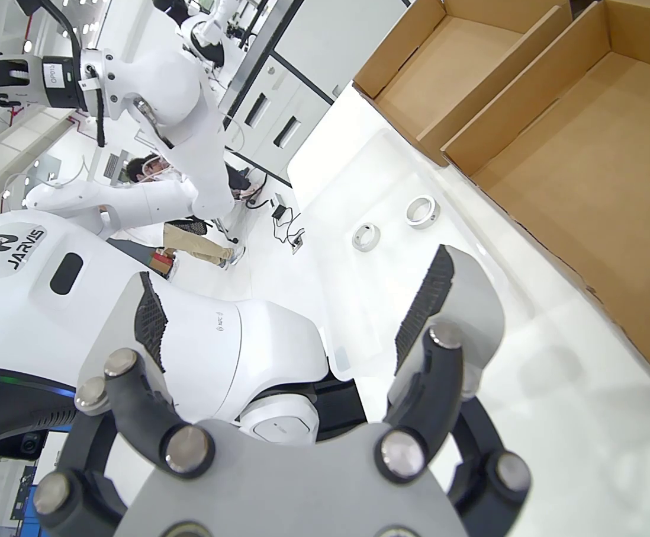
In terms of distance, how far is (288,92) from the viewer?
2.948ft

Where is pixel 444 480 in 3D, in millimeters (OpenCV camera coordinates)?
(119, 213, 289)

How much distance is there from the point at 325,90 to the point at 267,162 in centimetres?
33.1

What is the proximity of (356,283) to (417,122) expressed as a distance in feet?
0.99

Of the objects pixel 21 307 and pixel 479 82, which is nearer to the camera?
pixel 21 307

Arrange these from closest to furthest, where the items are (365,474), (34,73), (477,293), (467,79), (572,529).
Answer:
(365,474) < (477,293) < (572,529) < (34,73) < (467,79)

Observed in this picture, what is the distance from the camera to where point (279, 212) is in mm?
2244

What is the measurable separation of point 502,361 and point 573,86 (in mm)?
325

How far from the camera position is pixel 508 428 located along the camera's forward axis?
27.5cm

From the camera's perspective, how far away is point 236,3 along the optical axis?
144.4cm

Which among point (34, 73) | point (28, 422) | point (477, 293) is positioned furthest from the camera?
point (28, 422)

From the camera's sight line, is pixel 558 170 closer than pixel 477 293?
No

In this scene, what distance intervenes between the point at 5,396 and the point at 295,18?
1.01 m

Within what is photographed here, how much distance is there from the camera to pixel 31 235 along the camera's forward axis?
307mm

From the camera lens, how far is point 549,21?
300mm

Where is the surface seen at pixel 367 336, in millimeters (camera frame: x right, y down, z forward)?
(58, 102, 428)

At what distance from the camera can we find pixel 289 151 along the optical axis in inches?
42.45

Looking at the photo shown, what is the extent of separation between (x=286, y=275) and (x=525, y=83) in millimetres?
1700

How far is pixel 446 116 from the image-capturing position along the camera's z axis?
0.36 meters

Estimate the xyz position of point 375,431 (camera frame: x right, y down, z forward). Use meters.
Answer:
(0.011, 0.035, 0.063)

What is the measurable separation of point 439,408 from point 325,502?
3.3cm

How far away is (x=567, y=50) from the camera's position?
290 millimetres

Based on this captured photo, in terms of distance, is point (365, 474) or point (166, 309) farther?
point (166, 309)
